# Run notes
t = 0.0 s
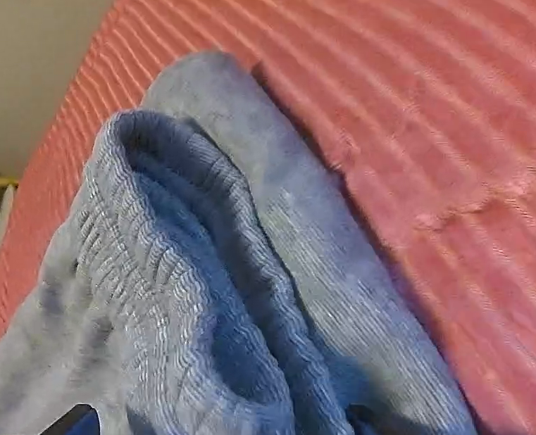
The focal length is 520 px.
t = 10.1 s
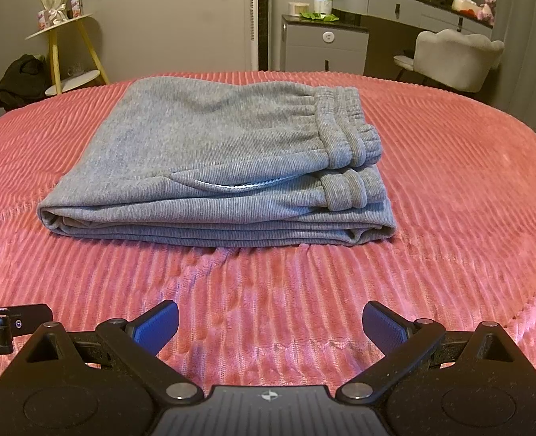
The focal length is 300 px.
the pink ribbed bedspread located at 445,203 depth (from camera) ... 0.28 m.
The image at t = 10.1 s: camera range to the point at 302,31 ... 1.15 m.
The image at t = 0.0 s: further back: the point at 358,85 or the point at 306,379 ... The point at 358,85.
